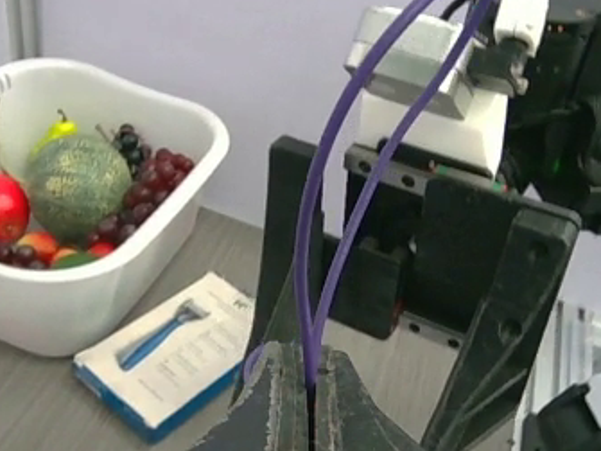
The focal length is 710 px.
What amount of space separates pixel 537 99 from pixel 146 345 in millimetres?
504

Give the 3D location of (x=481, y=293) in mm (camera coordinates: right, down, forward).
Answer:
(77, 29, 294)

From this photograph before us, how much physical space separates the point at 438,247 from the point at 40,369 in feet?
1.761

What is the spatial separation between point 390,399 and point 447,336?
1.493 feet

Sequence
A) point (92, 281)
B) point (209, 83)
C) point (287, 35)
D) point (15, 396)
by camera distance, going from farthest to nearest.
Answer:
point (209, 83) > point (287, 35) > point (15, 396) > point (92, 281)

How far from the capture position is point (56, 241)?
2.598 ft

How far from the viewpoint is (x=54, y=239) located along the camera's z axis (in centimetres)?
76.0

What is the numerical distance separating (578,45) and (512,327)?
0.414 feet

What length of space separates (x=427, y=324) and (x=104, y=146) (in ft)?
1.884

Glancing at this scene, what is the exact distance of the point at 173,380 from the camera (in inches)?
26.89

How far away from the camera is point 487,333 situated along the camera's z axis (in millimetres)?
268

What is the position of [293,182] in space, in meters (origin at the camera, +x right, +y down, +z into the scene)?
(-0.003, -0.017, 0.294)

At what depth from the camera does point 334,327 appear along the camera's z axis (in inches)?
32.33

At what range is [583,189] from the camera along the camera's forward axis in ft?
1.132

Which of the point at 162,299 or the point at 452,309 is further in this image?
the point at 162,299

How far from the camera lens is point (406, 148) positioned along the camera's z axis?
28.8 cm

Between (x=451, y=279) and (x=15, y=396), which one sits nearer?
(x=451, y=279)

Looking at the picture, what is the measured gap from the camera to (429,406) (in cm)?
75.6

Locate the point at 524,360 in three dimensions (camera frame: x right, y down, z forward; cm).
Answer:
(9.3, 5.6, 28.5)

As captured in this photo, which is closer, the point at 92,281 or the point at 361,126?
the point at 361,126

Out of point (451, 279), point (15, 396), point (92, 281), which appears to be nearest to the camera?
point (451, 279)

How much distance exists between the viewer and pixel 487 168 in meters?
0.279

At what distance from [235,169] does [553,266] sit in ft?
2.409
